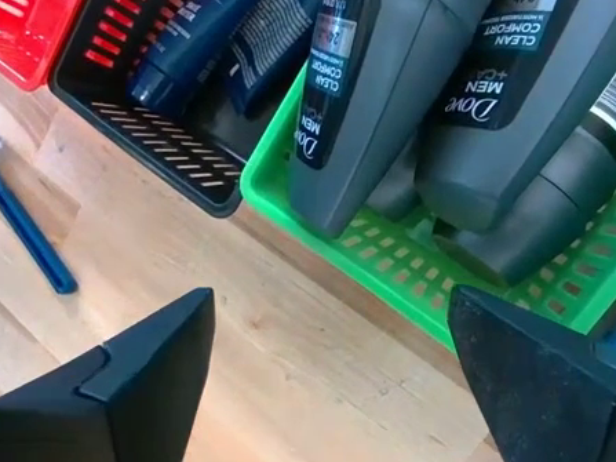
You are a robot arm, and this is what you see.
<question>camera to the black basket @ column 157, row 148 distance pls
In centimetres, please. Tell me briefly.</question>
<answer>It's roughly 18.6cm from the lens.</answer>
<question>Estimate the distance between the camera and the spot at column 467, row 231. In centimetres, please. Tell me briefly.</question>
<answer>It's roughly 13.1cm from the lens.</answer>
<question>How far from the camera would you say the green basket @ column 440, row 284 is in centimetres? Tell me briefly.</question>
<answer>Somewhere near 16.3cm.</answer>
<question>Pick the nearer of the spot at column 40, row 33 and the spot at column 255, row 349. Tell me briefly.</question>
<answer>The spot at column 255, row 349, it seems.</answer>
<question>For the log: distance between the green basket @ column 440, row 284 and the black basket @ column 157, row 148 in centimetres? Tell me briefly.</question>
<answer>About 12.5cm apart.</answer>
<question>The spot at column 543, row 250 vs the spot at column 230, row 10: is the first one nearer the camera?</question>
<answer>yes</answer>
